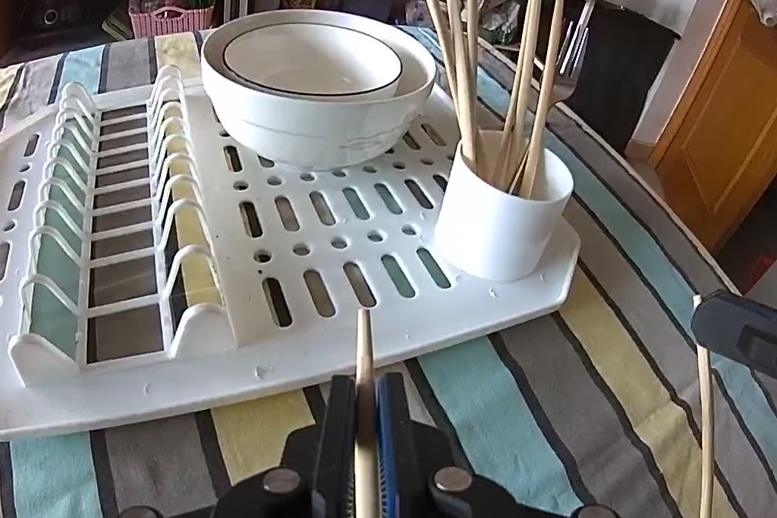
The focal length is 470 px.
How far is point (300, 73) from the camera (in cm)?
30.9
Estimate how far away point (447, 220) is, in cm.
26.1
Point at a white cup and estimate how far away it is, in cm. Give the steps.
Location: (490, 233)
Edges: (445, 192), (554, 226)
Span in the image = √((554 - 445)² + (226 - 192)²) = 114 px
Physical span ≈ 6.3 cm
Distance = focal length · physical span / span in the image = 470 · 6.3 / 114 = 26.0 cm
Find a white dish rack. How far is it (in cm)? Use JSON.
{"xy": [136, 268], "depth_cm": 23.2}
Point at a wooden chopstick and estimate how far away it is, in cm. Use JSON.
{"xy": [368, 374], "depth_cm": 12.8}
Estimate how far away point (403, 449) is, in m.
0.088
